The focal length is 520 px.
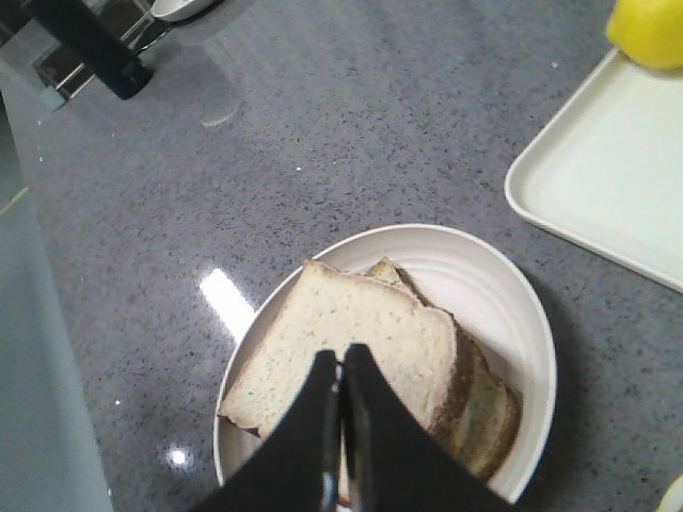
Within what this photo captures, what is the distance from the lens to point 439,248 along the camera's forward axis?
323 mm

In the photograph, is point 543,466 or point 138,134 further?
point 138,134

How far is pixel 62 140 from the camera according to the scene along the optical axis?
2.913ft

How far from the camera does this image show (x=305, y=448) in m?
0.075

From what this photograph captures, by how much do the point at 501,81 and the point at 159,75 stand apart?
604 mm

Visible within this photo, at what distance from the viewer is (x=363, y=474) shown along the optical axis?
0.241 ft

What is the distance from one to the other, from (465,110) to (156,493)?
0.349 m

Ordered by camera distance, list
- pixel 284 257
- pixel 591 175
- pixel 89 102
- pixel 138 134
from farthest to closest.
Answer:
1. pixel 89 102
2. pixel 138 134
3. pixel 284 257
4. pixel 591 175

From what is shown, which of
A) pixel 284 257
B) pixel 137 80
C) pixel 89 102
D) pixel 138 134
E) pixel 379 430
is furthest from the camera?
pixel 89 102

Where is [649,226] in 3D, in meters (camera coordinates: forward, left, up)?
(0.277, -0.162, 0.009)

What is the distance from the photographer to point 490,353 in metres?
0.280

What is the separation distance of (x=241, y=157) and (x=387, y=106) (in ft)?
0.550

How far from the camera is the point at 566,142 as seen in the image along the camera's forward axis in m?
0.336

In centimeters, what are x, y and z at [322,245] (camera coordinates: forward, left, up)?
(40.2, 1.2, -0.2)

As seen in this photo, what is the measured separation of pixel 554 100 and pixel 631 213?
0.385 ft

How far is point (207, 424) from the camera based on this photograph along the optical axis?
0.355 m

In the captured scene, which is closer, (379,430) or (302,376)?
(379,430)

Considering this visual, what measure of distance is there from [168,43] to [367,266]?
73.7 centimetres

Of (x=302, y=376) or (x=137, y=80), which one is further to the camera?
(x=137, y=80)

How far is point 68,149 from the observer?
840mm

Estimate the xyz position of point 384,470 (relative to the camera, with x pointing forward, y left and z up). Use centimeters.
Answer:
(6.9, -0.6, -3.0)

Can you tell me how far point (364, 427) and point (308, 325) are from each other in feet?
0.724

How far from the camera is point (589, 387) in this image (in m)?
0.250
